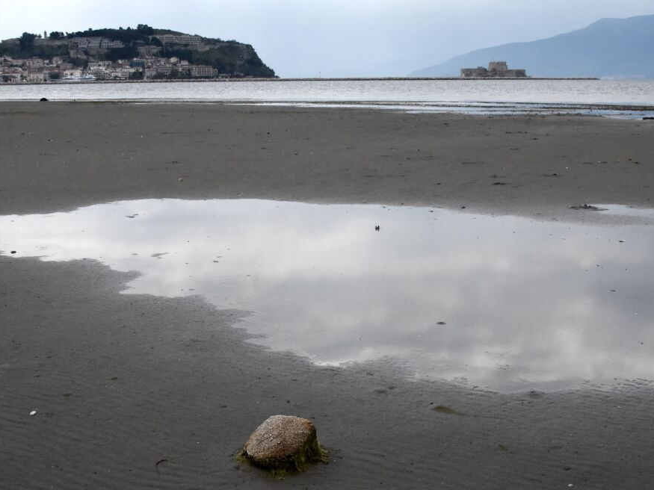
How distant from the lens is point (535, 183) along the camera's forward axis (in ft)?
38.5

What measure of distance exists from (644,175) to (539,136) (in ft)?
21.2

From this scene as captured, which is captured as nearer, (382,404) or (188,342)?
(382,404)

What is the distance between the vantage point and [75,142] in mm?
17497

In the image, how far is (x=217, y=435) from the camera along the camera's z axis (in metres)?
3.84

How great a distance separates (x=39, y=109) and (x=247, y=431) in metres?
30.2

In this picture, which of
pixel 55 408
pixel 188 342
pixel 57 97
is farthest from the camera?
pixel 57 97

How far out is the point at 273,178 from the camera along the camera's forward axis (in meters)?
12.5

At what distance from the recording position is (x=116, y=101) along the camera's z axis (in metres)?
42.0

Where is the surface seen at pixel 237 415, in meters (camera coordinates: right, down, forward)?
(-0.48, 0.92, 4.05)

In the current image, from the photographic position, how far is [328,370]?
4.65m

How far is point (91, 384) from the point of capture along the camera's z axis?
4.45 m

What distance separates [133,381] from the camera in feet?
14.7

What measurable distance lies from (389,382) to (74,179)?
937cm

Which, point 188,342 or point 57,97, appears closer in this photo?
point 188,342

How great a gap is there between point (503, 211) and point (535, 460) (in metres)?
6.44

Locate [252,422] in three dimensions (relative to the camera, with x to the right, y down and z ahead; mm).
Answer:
(-394, 937, 3974)

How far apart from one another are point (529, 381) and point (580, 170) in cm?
938

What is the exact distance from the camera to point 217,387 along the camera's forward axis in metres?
4.41

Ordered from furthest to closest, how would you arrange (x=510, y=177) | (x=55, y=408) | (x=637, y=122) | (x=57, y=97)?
(x=57, y=97) > (x=637, y=122) > (x=510, y=177) > (x=55, y=408)

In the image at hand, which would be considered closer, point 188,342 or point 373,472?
point 373,472

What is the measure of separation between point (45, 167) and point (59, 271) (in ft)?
24.6

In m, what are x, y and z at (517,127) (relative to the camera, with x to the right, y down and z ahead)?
(5.50, -3.40, 21.74)
